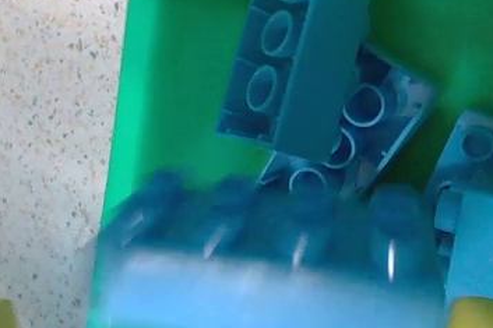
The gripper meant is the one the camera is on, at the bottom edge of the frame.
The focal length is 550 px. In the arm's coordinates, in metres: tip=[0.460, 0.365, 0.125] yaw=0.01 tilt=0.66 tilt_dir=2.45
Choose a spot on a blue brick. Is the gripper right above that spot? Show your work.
Blue brick: pixel (306, 28)
Spot straight below the gripper: (262, 301)
Gap right in the image ≈ -0.008 m, after correcting for the viewing angle (in raw pixels, the point is right of the landing spot)
Gap up in the image ≈ 0.056 m
Image right, in the arm's axes = (cos(yaw), sin(yaw)) = (cos(0.01), sin(0.01)) = (1.000, 0.010)
Image up, in the arm's axes = (-sin(yaw), cos(yaw)) = (-0.010, 1.000)
Move = gap right × image right + gap up × image up = -0.008 × (1.000, 0.010) + 0.056 × (-0.010, 1.000) = (-0.009, 0.056) m
Target = tip + move = (0.460, 0.365) + (-0.009, 0.056) = (0.451, 0.421) m
Length of the move = √((-0.009)² + 0.056²) = 0.057 m
Lined up (within 0.02 m)? 0.057 ≥ 0.02, so no
